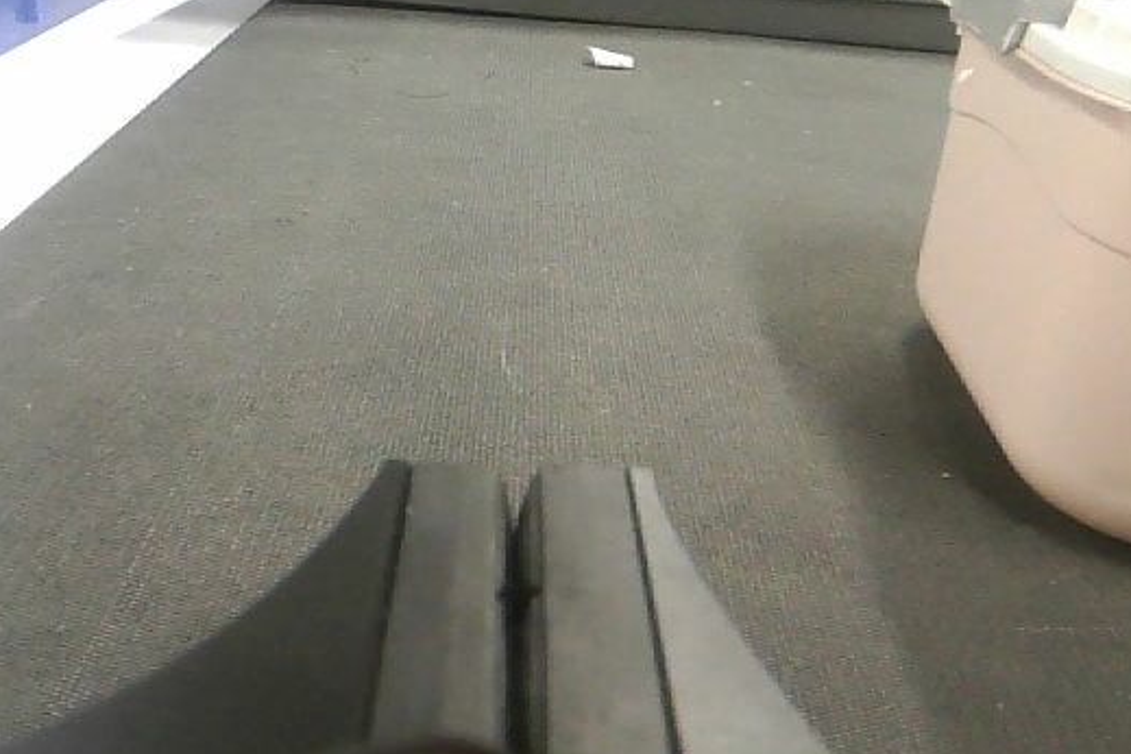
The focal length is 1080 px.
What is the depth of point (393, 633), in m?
0.080
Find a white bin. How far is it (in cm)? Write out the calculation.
Position in the image: (1068, 253)
Endpoints: (1066, 20), (1066, 511)
Apparent span = 511 − 20 = 491 px
Actual span ≈ 15.7 cm
Depth = focal length × actual span / apparent span = 1080 × 15.7 / 491 = 34.5 cm
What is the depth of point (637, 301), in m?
0.479
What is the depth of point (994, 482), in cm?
38.1
